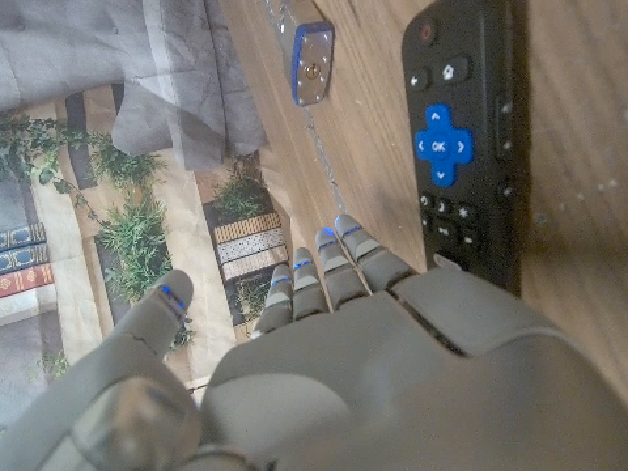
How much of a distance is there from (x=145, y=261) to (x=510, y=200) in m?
0.524

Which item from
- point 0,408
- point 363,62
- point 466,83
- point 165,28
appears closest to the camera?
point 466,83

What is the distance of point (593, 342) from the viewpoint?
0.107 metres

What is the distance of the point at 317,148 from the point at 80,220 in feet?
1.420

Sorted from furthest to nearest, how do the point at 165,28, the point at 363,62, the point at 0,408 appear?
1. the point at 165,28
2. the point at 0,408
3. the point at 363,62

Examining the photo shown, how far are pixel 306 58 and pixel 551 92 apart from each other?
0.154m

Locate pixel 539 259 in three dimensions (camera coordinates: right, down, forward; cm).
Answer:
(8.5, 0.9, 11.5)

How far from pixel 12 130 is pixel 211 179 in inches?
13.13

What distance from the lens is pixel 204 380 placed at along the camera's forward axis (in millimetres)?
473

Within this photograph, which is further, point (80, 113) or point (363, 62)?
point (80, 113)

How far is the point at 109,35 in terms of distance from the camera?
0.536 m

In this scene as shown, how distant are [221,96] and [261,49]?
0.213 meters

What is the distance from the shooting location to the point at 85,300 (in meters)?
0.460

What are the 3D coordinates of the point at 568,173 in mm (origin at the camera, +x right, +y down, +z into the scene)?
(79, -18, 97)

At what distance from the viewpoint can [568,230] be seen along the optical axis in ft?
0.336

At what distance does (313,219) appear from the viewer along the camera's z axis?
1.412 feet

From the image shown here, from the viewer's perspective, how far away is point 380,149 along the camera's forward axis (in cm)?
19.6

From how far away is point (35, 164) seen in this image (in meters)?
0.460

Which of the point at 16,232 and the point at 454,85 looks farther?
the point at 16,232

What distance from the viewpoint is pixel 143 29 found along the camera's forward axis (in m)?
0.545

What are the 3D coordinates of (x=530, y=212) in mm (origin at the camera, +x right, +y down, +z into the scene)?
(79, -8, 113)

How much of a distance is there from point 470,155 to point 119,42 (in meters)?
0.680
